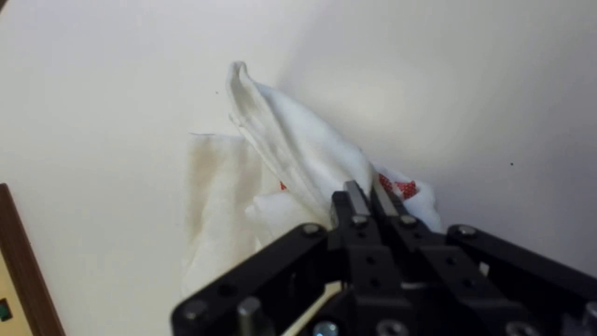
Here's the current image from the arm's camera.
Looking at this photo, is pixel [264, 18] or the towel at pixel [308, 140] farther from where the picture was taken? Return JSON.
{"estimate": "pixel [264, 18]"}

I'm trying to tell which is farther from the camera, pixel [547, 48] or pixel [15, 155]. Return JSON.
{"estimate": "pixel [15, 155]"}

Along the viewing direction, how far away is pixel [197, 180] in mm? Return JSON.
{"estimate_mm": 273}

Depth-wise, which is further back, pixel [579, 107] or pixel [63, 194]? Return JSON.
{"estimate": "pixel [63, 194]"}

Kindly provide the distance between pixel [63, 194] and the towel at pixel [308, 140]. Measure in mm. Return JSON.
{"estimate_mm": 300}

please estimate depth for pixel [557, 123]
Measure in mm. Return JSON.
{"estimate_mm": 227}

